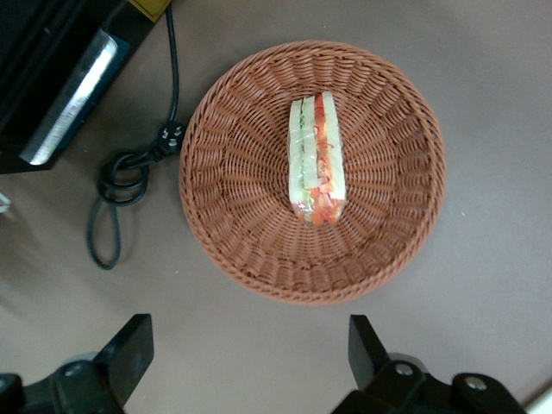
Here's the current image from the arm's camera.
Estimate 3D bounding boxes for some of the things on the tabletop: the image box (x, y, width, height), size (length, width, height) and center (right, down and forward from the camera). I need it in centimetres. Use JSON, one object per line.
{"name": "black power cable", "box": [86, 3, 99, 267], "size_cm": [32.0, 8.3, 3.1], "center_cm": [-16.0, -7.5, 41.4]}

